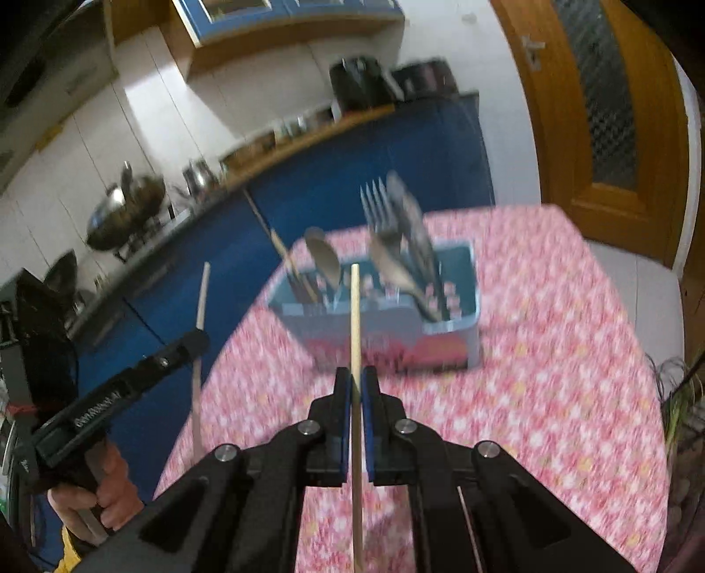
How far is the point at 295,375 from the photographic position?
31.9cm

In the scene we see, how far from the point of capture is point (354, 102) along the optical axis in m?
0.894

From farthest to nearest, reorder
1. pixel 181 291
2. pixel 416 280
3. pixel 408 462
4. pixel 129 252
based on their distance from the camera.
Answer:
pixel 129 252 > pixel 181 291 > pixel 416 280 > pixel 408 462

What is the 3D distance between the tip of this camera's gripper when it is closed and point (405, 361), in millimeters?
131

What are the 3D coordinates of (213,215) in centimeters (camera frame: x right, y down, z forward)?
(-31.7, -20.7, 53.3)

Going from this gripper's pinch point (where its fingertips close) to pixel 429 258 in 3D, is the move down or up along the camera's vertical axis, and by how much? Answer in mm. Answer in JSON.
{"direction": "up", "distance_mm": 79}

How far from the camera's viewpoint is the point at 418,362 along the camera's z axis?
0.247m

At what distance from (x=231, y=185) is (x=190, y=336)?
492 mm

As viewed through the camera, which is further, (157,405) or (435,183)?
(435,183)

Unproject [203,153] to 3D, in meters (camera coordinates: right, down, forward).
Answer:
(-0.596, -0.611, 0.827)

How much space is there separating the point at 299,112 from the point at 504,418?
1.342 m

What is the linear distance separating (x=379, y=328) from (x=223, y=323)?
1.763 ft

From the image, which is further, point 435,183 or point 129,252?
point 435,183

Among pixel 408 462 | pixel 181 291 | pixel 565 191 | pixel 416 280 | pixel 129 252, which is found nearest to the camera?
pixel 408 462

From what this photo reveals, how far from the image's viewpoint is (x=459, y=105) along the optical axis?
0.902 m

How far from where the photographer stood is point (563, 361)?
0.196 m

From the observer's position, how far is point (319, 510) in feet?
0.611

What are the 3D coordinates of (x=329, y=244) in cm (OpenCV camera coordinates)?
(-2.1, -5.6, 23.9)

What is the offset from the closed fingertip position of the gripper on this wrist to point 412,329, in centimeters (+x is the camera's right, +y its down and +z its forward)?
(4.6, -1.9, 8.4)

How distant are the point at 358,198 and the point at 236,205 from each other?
0.369 m

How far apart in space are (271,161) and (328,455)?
0.655 meters

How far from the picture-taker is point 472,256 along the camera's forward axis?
7.79 inches

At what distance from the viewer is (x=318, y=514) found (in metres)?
0.183

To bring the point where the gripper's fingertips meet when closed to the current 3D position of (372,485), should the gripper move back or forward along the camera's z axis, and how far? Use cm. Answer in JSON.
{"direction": "forward", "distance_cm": 6.1}

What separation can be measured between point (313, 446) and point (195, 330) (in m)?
0.137

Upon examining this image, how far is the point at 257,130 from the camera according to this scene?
0.928m

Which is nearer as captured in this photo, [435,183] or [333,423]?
[333,423]
